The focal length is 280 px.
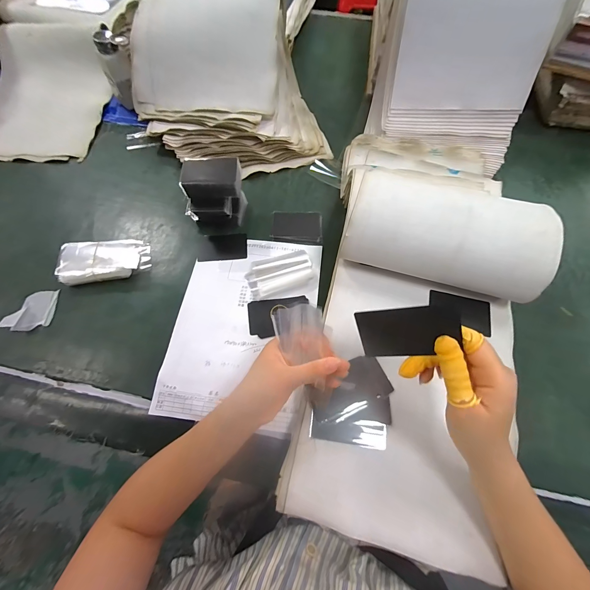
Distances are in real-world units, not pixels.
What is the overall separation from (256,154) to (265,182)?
0.058m

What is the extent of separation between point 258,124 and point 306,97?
0.192m

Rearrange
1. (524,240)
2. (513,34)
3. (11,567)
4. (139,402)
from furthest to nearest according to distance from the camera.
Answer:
(11,567) > (513,34) > (139,402) > (524,240)

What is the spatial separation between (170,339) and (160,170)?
1.216ft

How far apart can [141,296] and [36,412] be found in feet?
0.670

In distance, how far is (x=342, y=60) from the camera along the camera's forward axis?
0.740m

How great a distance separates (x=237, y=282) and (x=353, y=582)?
381mm

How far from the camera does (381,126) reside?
567 millimetres

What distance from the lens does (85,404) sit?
1.289 ft

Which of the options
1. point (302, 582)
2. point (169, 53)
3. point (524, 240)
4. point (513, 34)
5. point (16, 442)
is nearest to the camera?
point (302, 582)

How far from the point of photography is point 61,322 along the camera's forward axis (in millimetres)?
437

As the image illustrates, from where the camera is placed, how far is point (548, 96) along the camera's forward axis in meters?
0.625

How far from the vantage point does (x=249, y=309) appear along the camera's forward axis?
44.4cm

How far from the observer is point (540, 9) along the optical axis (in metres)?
0.462

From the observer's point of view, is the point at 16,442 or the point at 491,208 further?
the point at 16,442

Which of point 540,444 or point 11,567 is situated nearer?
point 540,444

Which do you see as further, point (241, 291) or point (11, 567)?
point (11, 567)

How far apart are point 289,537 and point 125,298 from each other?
40.6 centimetres

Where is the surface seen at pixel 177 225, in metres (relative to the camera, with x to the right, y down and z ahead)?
(-0.213, -0.126, 0.511)

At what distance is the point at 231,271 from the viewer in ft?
1.536

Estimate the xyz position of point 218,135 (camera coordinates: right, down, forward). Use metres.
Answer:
(-0.151, -0.316, 0.558)

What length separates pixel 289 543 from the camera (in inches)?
12.47

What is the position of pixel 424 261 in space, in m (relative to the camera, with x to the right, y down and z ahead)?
(0.170, -0.044, 0.370)
